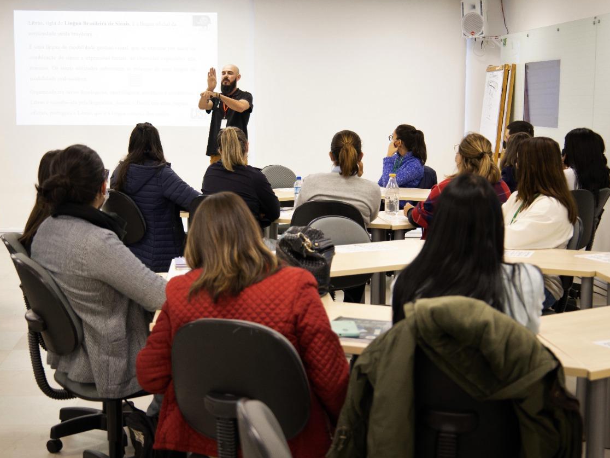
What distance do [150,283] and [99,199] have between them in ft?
1.30

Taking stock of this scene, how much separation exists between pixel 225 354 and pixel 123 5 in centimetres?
710

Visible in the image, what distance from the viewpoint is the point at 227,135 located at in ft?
14.6

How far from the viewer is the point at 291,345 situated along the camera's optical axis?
1.88 m

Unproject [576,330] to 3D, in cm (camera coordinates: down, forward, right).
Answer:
(34, 247, 92)

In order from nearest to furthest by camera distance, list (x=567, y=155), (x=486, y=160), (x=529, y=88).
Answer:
1. (x=486, y=160)
2. (x=567, y=155)
3. (x=529, y=88)

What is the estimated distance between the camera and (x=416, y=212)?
441 centimetres

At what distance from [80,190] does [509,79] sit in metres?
6.17

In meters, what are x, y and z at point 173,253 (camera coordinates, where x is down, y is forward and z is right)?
(0.16, 4.67, -0.84)

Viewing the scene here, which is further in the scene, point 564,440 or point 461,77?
point 461,77

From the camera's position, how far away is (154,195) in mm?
4652

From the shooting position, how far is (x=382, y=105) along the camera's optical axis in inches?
336

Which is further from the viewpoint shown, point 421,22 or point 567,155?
point 421,22

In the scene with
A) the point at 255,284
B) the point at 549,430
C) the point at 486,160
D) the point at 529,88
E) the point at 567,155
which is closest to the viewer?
the point at 549,430

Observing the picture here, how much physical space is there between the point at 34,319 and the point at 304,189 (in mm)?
2285

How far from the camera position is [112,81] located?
828 cm

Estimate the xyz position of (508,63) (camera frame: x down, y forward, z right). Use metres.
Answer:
(-1.80, 7.96, 2.23)

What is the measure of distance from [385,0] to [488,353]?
7446 millimetres

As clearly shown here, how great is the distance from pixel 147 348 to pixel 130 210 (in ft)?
8.61

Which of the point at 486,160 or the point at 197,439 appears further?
the point at 486,160

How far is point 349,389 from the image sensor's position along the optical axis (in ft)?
5.82

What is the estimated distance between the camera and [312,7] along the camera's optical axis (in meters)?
8.28

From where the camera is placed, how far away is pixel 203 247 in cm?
212
